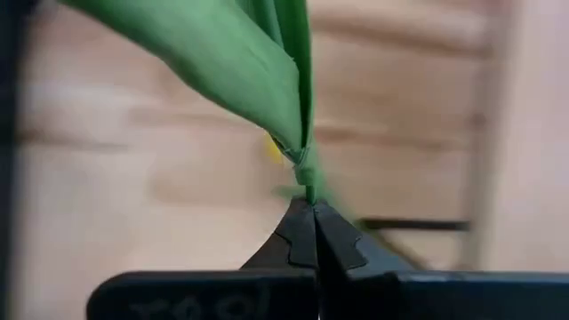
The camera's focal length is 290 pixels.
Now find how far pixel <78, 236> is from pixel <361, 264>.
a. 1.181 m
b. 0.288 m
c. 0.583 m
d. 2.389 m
b
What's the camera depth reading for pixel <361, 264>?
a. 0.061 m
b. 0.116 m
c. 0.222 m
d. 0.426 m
a
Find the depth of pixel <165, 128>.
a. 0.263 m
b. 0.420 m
a
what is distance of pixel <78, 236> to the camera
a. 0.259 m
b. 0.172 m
a
